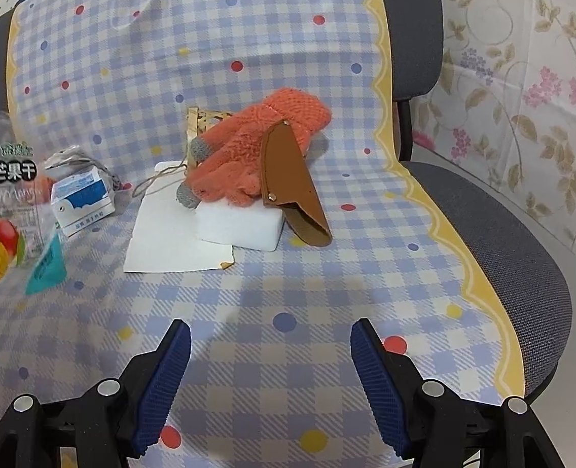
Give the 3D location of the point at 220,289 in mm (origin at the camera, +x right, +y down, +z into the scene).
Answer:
(-48, 40, 220)

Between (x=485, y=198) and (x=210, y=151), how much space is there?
31.4cm

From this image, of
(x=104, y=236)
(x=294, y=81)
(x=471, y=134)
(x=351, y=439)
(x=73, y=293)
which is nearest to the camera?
(x=351, y=439)

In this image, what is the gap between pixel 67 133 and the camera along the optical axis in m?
0.362

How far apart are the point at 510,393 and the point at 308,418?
13.9 cm

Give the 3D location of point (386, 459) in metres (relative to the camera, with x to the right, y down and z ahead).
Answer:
(0.061, 0.132, 0.144)

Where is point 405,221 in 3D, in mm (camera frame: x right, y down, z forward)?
(115, -13, 291)

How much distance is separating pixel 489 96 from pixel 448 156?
0.157 metres

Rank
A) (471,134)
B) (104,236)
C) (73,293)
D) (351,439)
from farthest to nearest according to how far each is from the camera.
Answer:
1. (471,134)
2. (104,236)
3. (73,293)
4. (351,439)

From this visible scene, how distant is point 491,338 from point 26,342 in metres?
0.337

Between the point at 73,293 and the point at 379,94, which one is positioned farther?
the point at 379,94

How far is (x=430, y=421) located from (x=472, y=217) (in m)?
0.285

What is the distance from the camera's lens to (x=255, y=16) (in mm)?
339

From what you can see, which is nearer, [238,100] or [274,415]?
[274,415]

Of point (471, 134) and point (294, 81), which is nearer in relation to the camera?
point (294, 81)

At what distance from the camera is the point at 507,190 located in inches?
17.00

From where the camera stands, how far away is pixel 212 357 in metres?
0.174

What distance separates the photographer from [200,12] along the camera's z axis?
1.067 ft

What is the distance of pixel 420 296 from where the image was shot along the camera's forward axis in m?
0.213

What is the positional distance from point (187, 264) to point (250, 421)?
133 millimetres

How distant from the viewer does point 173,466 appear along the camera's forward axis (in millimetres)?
140

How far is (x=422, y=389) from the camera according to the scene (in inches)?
2.80

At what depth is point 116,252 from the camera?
25.3 centimetres
